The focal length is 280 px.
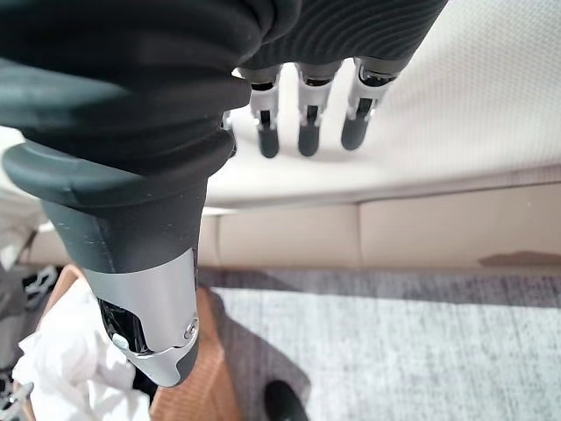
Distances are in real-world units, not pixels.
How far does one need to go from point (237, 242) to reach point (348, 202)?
7.34 inches

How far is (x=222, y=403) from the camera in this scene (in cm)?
56.1

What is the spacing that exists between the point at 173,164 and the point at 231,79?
0.079 ft

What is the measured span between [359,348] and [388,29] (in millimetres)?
585

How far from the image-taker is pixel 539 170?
26.3 centimetres

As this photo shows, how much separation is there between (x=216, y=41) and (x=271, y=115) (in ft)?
0.311

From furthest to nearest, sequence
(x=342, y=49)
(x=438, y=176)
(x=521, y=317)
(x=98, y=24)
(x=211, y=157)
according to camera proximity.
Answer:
(x=521, y=317), (x=438, y=176), (x=342, y=49), (x=211, y=157), (x=98, y=24)

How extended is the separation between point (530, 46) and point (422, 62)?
0.072 meters

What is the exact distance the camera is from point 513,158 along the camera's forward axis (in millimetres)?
251

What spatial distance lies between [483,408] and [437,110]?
50.1 cm

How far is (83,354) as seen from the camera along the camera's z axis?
18.52 inches

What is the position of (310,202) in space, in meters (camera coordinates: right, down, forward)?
(0.058, -0.029, 0.385)

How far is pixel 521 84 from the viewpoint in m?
0.215

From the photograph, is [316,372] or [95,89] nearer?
[95,89]

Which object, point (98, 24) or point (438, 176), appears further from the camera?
point (438, 176)

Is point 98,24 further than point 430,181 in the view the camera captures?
No

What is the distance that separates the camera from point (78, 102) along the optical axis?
4.7 cm

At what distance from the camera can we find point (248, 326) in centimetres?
67.2

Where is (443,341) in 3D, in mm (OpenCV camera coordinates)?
(312, 213, 503)

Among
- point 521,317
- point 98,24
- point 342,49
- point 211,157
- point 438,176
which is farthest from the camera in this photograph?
point 521,317

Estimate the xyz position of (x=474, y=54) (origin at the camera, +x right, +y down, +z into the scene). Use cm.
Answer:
(15.8, -12.9, 21.5)

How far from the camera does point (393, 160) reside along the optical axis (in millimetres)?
281

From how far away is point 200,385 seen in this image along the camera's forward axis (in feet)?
1.582
